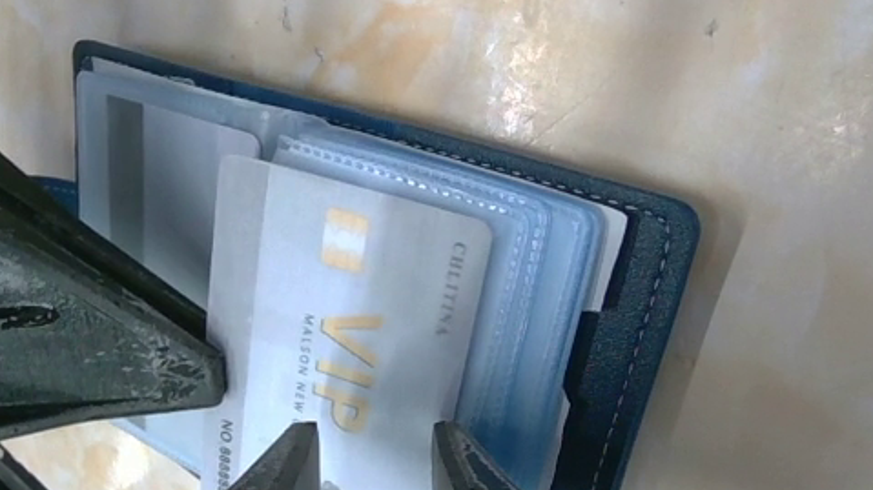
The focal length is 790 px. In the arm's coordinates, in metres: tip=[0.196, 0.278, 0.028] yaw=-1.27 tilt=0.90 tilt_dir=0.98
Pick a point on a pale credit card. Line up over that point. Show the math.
Pale credit card: pixel (356, 265)
Spot straight below the gripper: (396, 429)
Offset right in the picture ≈ -0.006 m
Offset up in the picture ≈ 0.031 m
Picture right, in the arm's axes = (cos(yaw), sin(yaw)) = (cos(-1.27), sin(-1.27)) = (0.296, -0.955)
Picture up, in the arm's axes = (-sin(yaw), cos(yaw)) = (0.955, 0.296)
Move = offset right * picture right + offset up * picture up = -0.006 * (0.296, -0.955) + 0.031 * (0.955, 0.296) = (0.028, 0.015) m
Target = tip + move = (0.196, 0.278) + (0.028, 0.015) = (0.224, 0.293) m
Length of the move = sqrt(0.028^2 + 0.015^2) = 0.032 m
Already lined up (within 0.02 m)? 0.032 >= 0.02, so no
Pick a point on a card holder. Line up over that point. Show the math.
Card holder: pixel (626, 328)
Spot straight below the gripper: (396, 429)
Offset right in the picture ≈ 0.043 m
Offset up in the picture ≈ 0.024 m
Picture right, in the arm's axes = (cos(yaw), sin(yaw)) = (cos(-1.27), sin(-1.27)) = (0.296, -0.955)
Picture up, in the arm's axes = (-sin(yaw), cos(yaw)) = (0.955, 0.296)
Move = offset right * picture right + offset up * picture up = 0.043 * (0.296, -0.955) + 0.024 * (0.955, 0.296) = (0.036, -0.034) m
Target = tip + move = (0.196, 0.278) + (0.036, -0.034) = (0.232, 0.244) m
Length of the move = sqrt(0.036^2 + (-0.034)^2) = 0.050 m
Already lined up (within 0.02 m)? 0.050 >= 0.02, so no
